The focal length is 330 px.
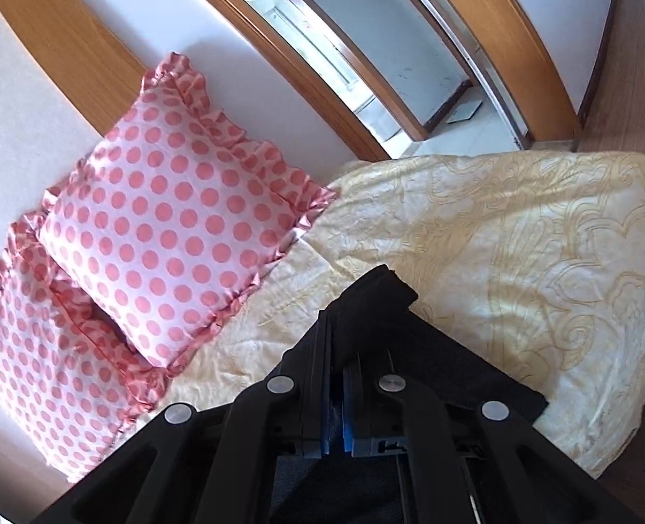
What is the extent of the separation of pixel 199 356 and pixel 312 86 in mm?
588

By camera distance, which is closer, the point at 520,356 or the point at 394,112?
the point at 520,356

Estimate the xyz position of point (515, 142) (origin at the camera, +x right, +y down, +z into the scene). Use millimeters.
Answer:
(1015, -613, 1436)

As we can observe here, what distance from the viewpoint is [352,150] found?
0.729m

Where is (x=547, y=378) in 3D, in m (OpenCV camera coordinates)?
(0.114, 0.063, 0.133)

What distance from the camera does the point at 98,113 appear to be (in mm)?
503

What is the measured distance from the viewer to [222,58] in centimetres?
57.4

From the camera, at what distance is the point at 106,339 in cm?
55.1

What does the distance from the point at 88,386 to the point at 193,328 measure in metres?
0.284

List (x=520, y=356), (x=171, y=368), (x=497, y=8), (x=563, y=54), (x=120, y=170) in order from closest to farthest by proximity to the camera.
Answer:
1. (x=520, y=356)
2. (x=120, y=170)
3. (x=171, y=368)
4. (x=497, y=8)
5. (x=563, y=54)

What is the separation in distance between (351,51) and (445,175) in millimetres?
2169

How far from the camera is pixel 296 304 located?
37.5 centimetres

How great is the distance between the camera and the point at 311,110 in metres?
0.672

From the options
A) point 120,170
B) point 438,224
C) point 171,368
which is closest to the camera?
point 438,224

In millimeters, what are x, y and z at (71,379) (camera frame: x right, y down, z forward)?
(-495, 244, 483)

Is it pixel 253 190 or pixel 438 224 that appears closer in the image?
pixel 438 224

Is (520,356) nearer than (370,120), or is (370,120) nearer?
(520,356)

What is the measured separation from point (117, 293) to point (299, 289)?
1.042ft

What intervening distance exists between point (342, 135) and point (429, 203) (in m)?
0.460

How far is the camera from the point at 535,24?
0.897 m

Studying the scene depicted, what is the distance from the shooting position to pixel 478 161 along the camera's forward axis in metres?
0.293

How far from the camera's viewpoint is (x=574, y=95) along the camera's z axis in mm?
1094

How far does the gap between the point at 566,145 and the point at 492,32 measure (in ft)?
2.158
